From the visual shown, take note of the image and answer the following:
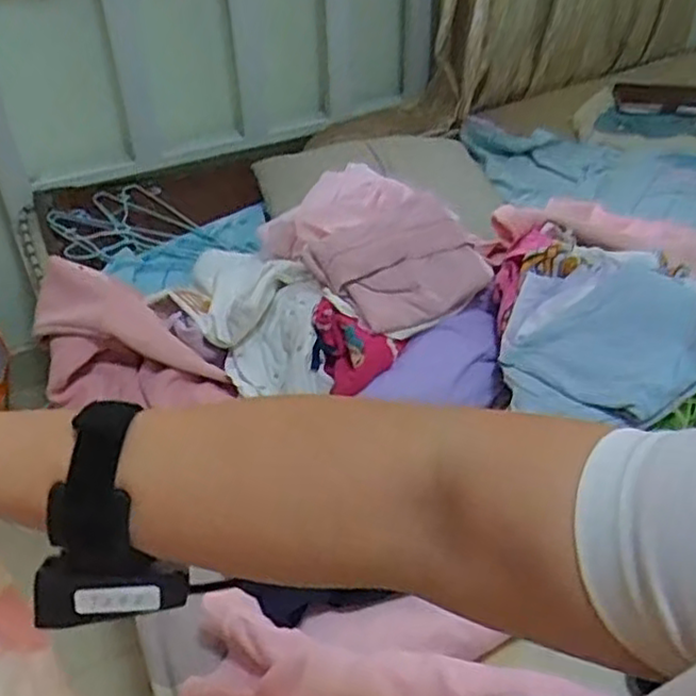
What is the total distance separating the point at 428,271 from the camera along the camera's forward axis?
2.959 ft

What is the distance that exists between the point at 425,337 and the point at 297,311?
0.540 feet

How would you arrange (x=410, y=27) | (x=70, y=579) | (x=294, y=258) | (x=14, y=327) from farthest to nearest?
(x=14, y=327)
(x=410, y=27)
(x=294, y=258)
(x=70, y=579)

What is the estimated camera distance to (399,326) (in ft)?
2.918

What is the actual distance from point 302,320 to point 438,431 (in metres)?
0.613

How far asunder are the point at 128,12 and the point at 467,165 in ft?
2.275

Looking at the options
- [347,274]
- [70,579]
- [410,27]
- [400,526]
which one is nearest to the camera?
[400,526]

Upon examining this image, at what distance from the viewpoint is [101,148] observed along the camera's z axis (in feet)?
4.515

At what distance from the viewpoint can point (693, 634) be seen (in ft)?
0.760

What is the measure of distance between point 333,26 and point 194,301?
2.400 ft

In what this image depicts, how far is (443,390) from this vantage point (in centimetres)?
88.3

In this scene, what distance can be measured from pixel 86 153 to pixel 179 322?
0.582 meters

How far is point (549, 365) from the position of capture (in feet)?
2.380

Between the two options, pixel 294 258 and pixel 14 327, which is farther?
pixel 14 327

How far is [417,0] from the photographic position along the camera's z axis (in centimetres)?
124.2

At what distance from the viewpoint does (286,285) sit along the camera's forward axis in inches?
39.54

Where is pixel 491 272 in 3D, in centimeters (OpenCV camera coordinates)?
(17.8, -9.3, 91.8)

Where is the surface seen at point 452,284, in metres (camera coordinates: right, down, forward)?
(0.129, -0.078, 0.907)

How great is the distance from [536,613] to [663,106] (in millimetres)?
1438

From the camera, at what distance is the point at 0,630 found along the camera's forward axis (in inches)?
15.54

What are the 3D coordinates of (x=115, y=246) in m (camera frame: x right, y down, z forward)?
(-0.390, -0.170, 1.238)

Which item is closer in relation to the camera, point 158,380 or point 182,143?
point 158,380

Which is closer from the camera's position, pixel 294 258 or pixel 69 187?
pixel 294 258
